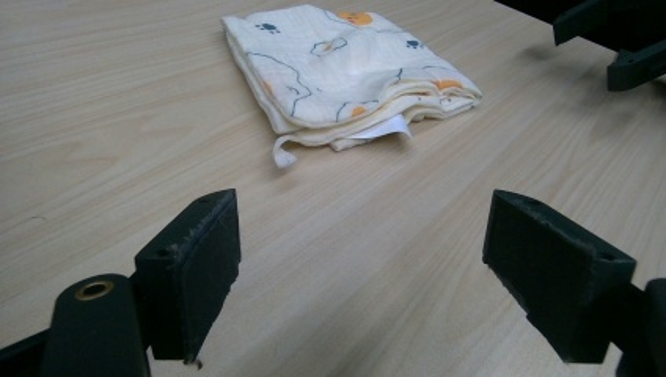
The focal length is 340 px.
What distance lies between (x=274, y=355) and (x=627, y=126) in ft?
1.014

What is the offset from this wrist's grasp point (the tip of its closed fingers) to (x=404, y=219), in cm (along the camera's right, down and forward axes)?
(2.7, 0.8, 6.0)

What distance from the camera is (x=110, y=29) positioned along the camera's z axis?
253 millimetres

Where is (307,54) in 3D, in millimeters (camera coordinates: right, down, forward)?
(-18, -94, 239)

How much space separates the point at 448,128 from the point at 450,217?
7.8cm

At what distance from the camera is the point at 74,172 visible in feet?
0.537

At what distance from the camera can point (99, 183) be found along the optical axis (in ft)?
0.529

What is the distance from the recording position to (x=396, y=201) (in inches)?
7.11

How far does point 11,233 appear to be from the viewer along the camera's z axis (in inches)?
5.49

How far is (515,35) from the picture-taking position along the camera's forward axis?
356mm

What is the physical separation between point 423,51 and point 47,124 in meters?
0.254

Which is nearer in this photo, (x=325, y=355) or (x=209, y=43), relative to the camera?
(x=325, y=355)

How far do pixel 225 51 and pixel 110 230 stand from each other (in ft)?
0.533

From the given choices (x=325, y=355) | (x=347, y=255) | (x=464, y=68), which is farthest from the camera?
(x=464, y=68)

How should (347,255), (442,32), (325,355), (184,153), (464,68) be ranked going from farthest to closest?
(442,32)
(464,68)
(184,153)
(347,255)
(325,355)

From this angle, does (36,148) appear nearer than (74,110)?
Yes

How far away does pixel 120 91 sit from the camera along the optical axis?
0.677 ft

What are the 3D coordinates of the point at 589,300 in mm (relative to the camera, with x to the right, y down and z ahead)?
(50, 22, 65)

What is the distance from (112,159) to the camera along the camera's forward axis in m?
0.171

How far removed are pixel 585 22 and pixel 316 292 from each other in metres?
0.322

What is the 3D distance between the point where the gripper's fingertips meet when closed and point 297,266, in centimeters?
5.0

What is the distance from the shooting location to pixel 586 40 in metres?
0.370

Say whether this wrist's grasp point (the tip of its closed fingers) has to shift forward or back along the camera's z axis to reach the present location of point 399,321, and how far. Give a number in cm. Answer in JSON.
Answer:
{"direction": "forward", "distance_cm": 2.5}

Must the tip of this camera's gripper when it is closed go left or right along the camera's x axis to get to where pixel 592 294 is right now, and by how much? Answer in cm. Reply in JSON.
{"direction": "right", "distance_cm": 4.0}

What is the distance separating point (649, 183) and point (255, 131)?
0.255 meters

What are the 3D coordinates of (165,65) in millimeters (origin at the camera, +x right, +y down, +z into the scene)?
(-115, -85, 232)
